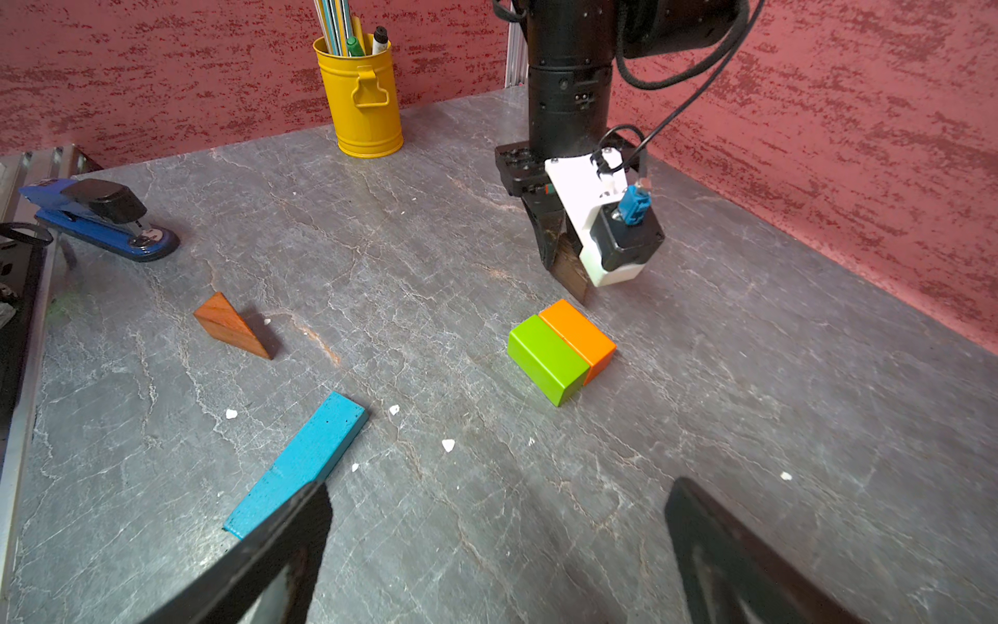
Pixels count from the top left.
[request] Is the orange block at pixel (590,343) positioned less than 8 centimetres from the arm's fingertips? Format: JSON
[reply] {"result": false}
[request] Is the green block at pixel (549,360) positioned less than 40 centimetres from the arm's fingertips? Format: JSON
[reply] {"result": true}
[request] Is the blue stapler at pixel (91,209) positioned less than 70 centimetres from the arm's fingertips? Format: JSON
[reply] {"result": true}
